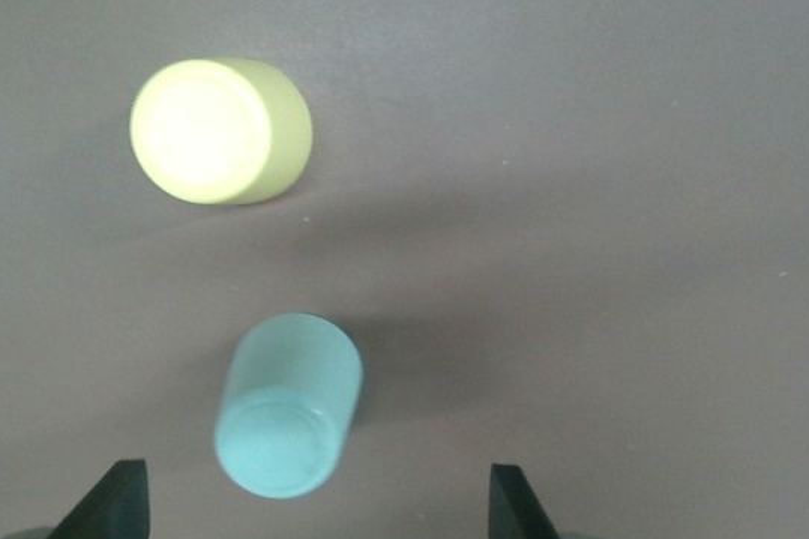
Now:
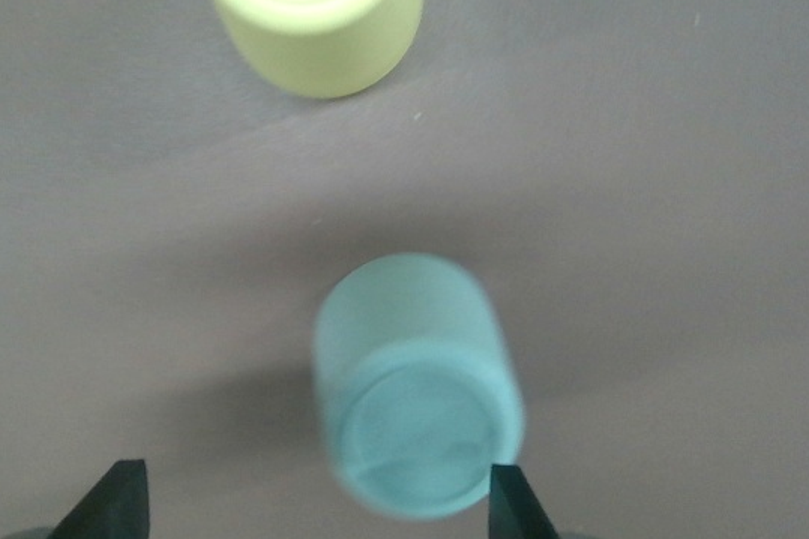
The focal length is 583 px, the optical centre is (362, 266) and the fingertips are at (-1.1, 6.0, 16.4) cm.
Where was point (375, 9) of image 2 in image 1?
[252, 187]
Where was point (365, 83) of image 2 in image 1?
[267, 197]
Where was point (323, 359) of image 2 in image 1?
[229, 388]
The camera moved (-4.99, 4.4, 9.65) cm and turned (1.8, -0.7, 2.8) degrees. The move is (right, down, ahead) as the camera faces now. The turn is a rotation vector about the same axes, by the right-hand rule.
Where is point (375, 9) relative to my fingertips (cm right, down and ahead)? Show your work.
Same point in image 1: (252, 187)
Lens distortion: small
Corrected for the turn = (252, 187) rotated by (-1.8, 0.7, -2.8) degrees = (256, 211)
Shift in y = 211 - 9 = 202 px
Pixels from centre = 211 - 266 = -55 px
Depth = (focal length · move down - pixels from centre · move ahead) / shift = (583 · 4.4 - (-55) · 9.65) / 202 = (2565.2 - (-530.75)) / 202 = 3095.95 / 202 = 15.3 cm
Right of the camera = (x - centre x) · depth / focal length = (375 - 362) · 15.3 / 583 = 0.3 cm
Down from the camera = (y - centre y) · depth / focal length = (9 - 266) · 15.3 / 583 = -6.7 cm
Offset = (right, down, depth) - fingertips = (0.3, -6.7, 15.3) - (-1.1, 6.0, 16.4) = (1.4, -12.7, -1.1) cm
Between the fingers? no
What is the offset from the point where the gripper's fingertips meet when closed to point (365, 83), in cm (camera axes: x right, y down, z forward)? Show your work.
Same point in image 1: (267, 197)
Lens distortion: small
Corrected for the turn = (267, 197) rotated by (-1.8, 0.7, -2.8) degrees = (272, 220)
Shift in y = 220 - 83 = 137 px
Pixels from centre = 220 - 266 = -46 px
Depth = (focal length · move down - pixels from centre · move ahead) / shift = (583 · 4.4 - (-46) · 9.65) / 137 = (2565.2 - (-443.9)) / 137 = 3009.1 / 137 = 22.0 cm
Right of the camera = (x - centre x) · depth / focal length = (365 - 362) · 22.0 / 583 = 0.1 cm
Down from the camera = (y - centre y) · depth / focal length = (83 - 266) · 22.0 / 583 = -6.9 cm
Offset = (right, down, depth) - fingertips = (0.1, -6.9, 22.0) - (-1.1, 6.0, 16.4) = (1.2, -12.9, 5.6) cm
Between the fingers? no
